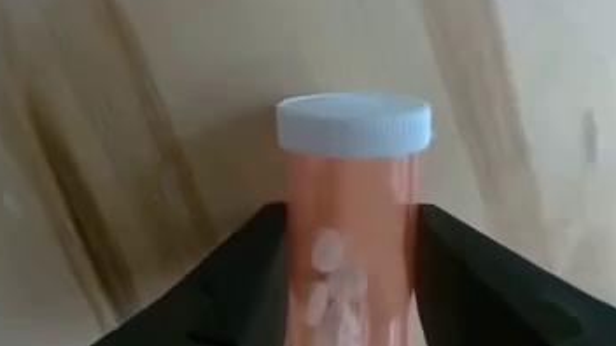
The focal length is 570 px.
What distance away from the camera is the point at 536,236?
150mm

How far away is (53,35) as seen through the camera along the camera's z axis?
10.2cm

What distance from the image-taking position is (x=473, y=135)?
137 mm

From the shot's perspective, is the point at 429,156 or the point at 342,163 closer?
the point at 342,163

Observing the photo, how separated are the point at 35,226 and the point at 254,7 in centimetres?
6.0

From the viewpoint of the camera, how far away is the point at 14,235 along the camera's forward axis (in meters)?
0.11

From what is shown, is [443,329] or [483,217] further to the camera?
[483,217]

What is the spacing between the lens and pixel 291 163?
100mm

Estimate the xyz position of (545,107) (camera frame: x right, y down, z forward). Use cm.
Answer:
(6.0, -1.7, 14.2)

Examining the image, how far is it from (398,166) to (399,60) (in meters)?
0.04

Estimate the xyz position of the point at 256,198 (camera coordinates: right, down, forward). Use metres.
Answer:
(-0.011, 0.005, 0.122)

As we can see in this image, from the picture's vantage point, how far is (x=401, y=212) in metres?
0.10

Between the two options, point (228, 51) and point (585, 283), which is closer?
point (228, 51)

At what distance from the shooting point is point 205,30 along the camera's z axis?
0.11m

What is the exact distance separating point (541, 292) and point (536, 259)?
3.40 inches

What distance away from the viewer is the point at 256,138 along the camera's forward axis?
0.391ft

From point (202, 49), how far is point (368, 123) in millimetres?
40

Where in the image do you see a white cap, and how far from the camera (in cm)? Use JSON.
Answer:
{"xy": [356, 128], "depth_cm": 9.1}
